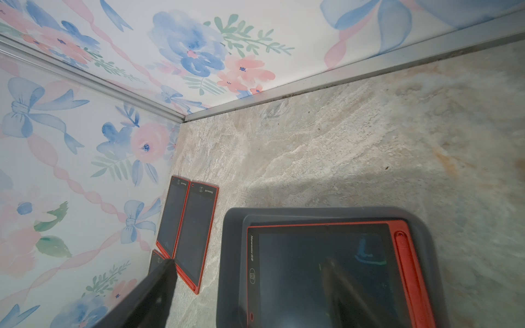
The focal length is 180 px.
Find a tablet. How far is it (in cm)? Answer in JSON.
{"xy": [330, 275], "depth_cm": 8.0}
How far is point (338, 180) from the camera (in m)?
0.244
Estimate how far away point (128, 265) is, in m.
0.649
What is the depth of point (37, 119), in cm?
49.0
